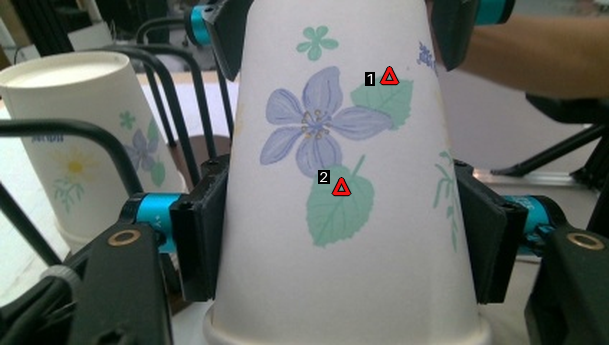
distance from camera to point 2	63 millimetres
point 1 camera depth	68 millimetres
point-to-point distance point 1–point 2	27 millimetres
